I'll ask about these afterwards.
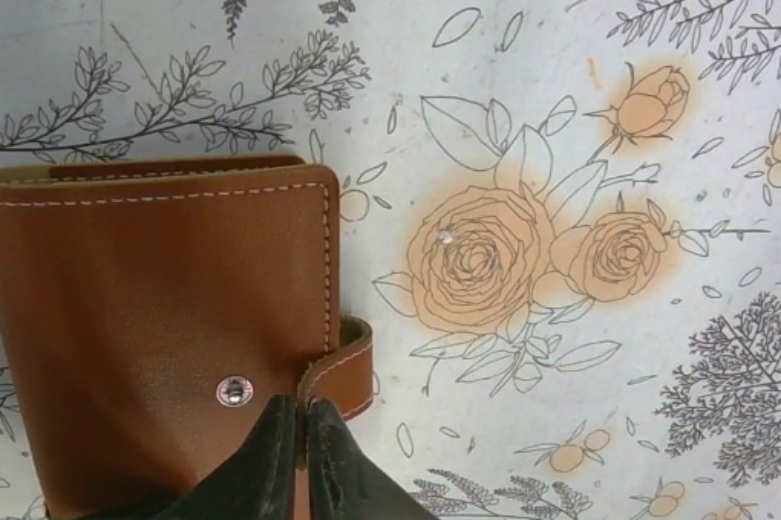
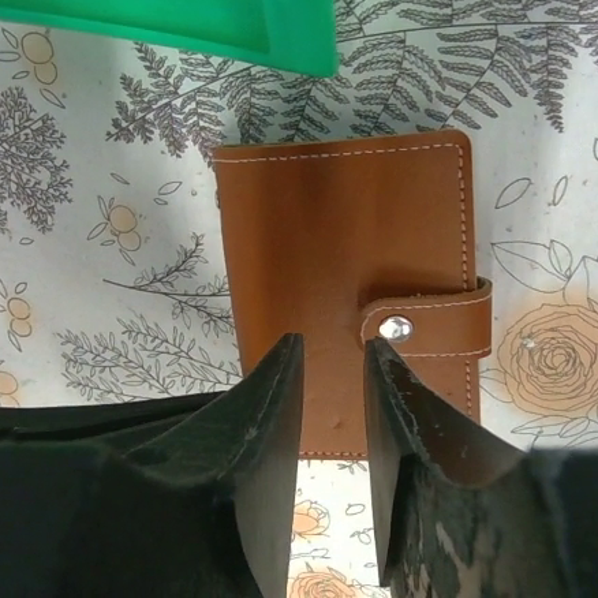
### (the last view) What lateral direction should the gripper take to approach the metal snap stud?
right

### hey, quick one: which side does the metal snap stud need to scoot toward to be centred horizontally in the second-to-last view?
right

